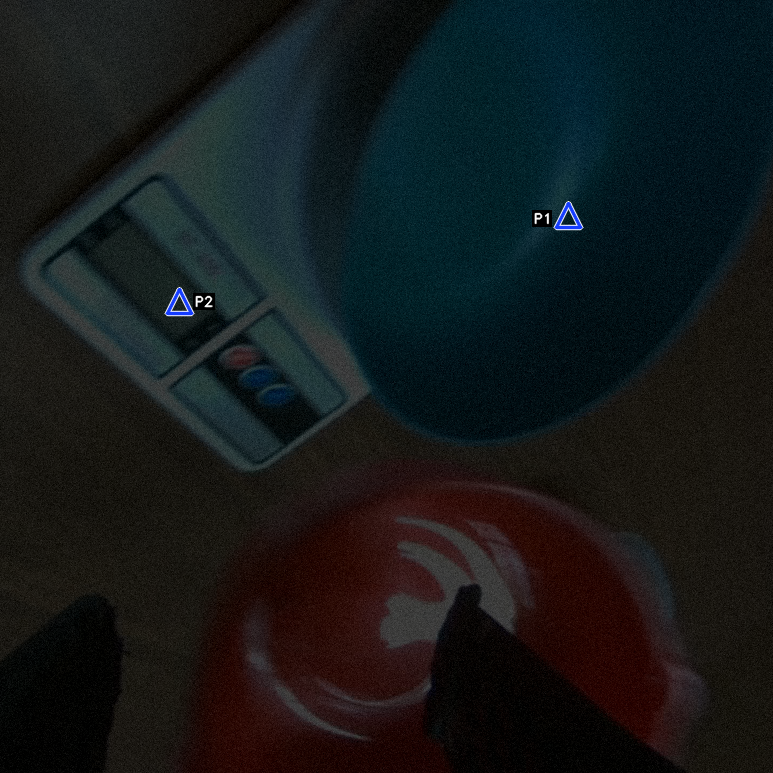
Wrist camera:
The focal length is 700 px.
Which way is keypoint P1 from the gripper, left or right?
right
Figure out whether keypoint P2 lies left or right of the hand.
left
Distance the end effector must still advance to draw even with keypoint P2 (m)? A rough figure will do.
0.18 meters
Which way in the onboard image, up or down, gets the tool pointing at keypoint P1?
up
